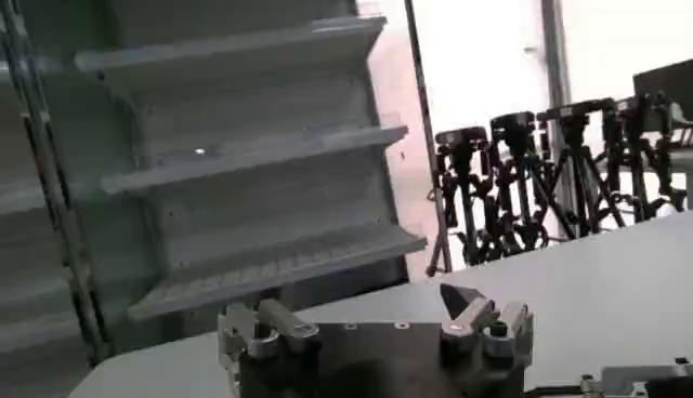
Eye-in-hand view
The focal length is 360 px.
1. What's the distance to pixel column 624, row 353 from the camera position (mm)? Roughly is fine. Return JSON.
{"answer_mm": 356}
2. From where this photo was taken, how far away is pixel column 622, row 299 (mm)? Roughly is fine. Return JSON.
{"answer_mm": 456}
3. which is nearer, pixel column 306, row 317 or pixel column 263, row 124
Return JSON.
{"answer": "pixel column 306, row 317"}
4. What distance separates pixel column 452, row 147 from the camera (mm)? Roughly is fine. Return JSON.
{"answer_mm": 1308}
5. Estimate how far from the lens pixel column 383, row 151 is. Report lengths in mm. Roughly is fine. Return JSON.
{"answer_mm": 1476}
